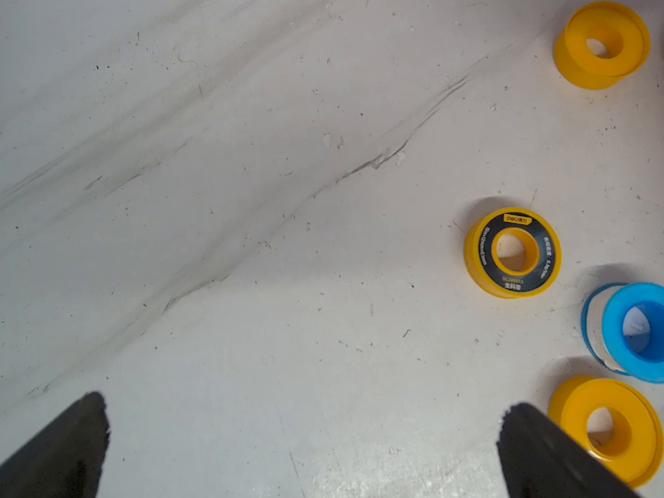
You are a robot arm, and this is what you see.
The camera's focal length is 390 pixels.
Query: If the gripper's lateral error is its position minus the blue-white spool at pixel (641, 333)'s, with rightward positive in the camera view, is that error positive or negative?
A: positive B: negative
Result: B: negative
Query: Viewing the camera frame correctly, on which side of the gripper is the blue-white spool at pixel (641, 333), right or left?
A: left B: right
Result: B: right
